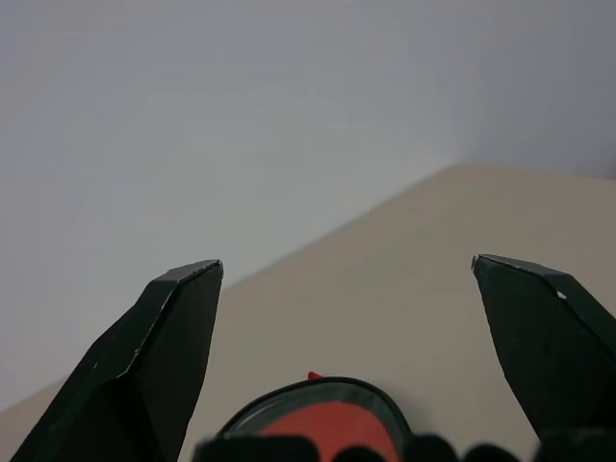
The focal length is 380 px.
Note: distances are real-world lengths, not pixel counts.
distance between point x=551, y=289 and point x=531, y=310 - 0.7 cm.
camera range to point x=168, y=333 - 6.8 cm.
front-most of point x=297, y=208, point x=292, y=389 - Point x=292, y=389.
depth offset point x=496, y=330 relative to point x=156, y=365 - 2.7 cm.
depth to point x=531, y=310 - 7.7 cm.
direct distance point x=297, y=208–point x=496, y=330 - 55.6 cm.
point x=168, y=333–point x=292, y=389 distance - 21.7 cm.
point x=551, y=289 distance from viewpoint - 7.3 cm.
